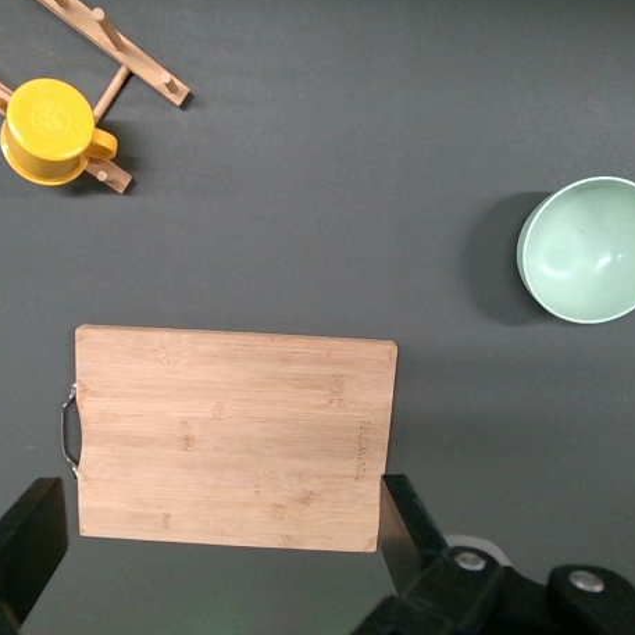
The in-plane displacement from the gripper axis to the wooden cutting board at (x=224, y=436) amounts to 26 mm to the left and 109 mm down.
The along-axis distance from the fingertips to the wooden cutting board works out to 396 mm.
